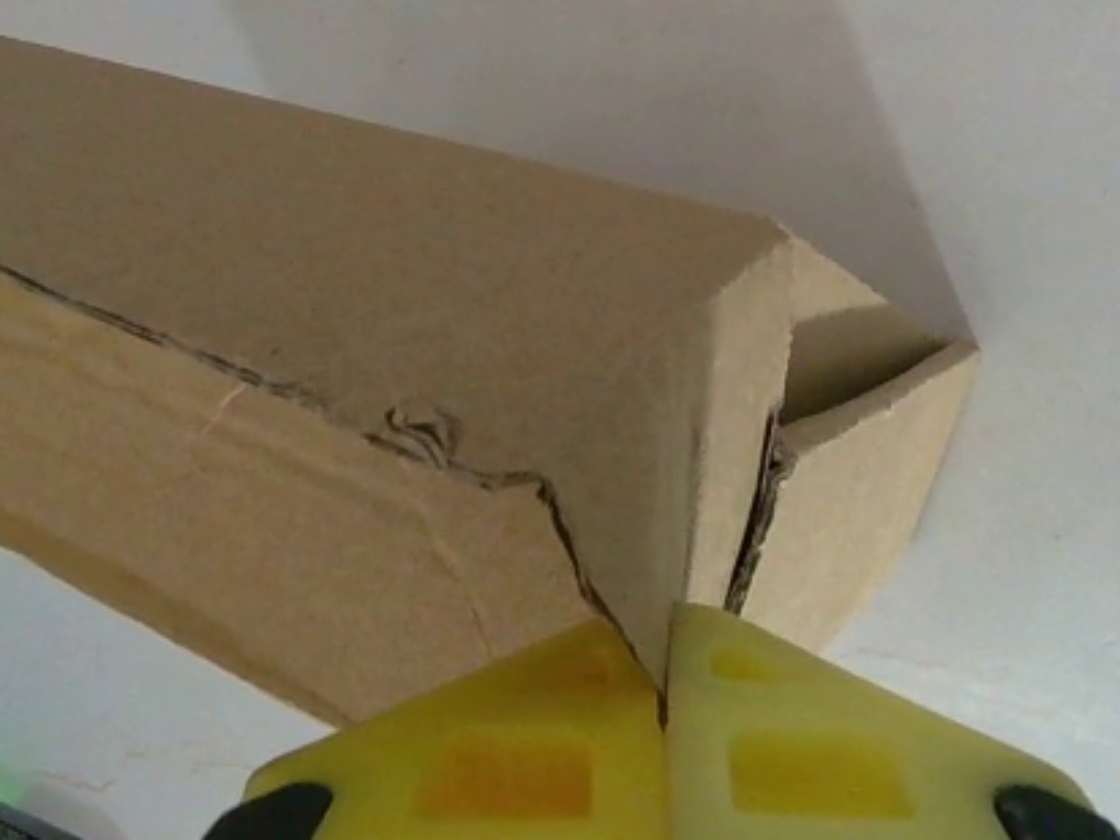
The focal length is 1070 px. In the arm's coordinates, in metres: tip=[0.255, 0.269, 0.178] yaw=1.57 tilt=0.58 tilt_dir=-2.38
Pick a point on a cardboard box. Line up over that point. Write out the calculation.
Cardboard box: pixel (361, 402)
Where the gripper would land: (929, 427)
Error right in the image: about -0.015 m
Error up in the image: about 0.025 m
Image right, in the arm's axes = (cos(yaw), sin(yaw)) = (cos(1.57), sin(1.57)) = (0.001, 1.000)
Image up, in the arm's axes = (-sin(yaw), cos(yaw)) = (-1.000, 0.001)
Move = error right * image right + error up * image up = -0.015 * (0.001, 1.000) + 0.025 * (-1.000, 0.001) = (-0.025, -0.015) m
Target = tip + move = (0.255, 0.269) + (-0.025, -0.015) = (0.230, 0.254) m
Distance to move = sqrt((-0.025)^2 + (-0.015)^2) = 0.029 m
Lined up already (within 0.02 m)? 0.029 >= 0.02, so no
